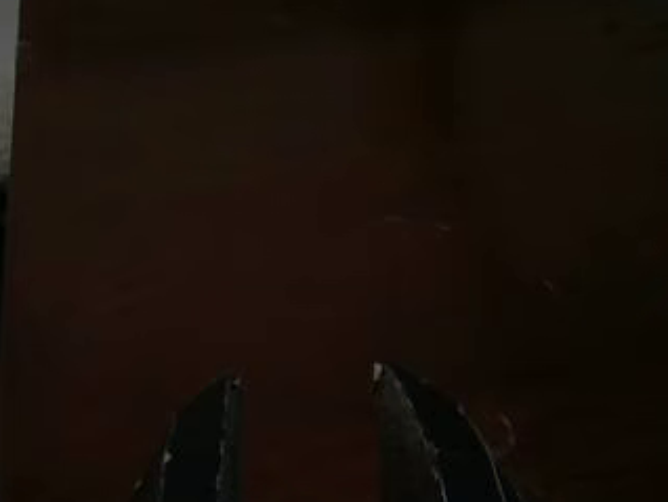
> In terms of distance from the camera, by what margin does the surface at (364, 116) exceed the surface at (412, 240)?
6.6 centimetres
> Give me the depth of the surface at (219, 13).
47.3 centimetres
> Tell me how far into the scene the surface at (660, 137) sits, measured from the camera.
36.1 centimetres
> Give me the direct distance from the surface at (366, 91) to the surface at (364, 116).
2.1 centimetres
